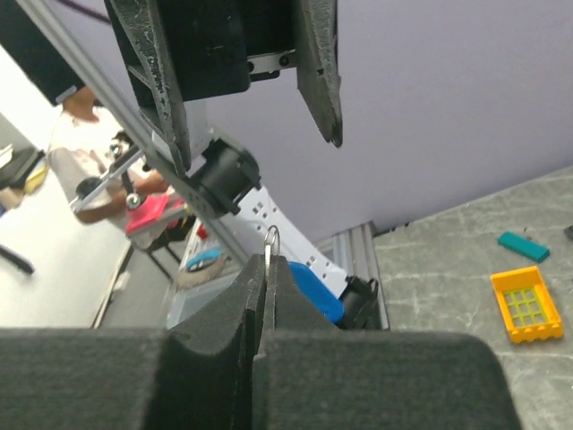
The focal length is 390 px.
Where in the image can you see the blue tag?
[314, 291]

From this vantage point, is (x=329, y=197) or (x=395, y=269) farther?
(x=329, y=197)

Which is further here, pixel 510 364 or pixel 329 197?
pixel 329 197

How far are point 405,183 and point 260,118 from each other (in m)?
0.324

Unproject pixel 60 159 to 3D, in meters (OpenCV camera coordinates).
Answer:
(-0.771, -0.188, 1.307)

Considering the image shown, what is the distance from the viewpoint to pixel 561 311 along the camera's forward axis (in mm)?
541

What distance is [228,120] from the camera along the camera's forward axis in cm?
73.7

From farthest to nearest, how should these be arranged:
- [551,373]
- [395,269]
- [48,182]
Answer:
1. [48,182]
2. [395,269]
3. [551,373]

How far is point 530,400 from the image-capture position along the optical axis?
481 mm

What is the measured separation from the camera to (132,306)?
101.53 inches

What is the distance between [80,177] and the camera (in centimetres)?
130.1

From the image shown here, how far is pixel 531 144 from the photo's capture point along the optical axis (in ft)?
2.411

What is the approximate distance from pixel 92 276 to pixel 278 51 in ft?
9.781

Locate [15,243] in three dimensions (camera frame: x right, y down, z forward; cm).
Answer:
(-167.8, 17.4, 237.1)

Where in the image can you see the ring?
[271,240]

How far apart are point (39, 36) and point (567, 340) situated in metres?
1.007

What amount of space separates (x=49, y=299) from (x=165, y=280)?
70.5 cm

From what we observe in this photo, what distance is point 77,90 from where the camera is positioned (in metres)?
0.815

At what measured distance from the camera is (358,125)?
73.3cm
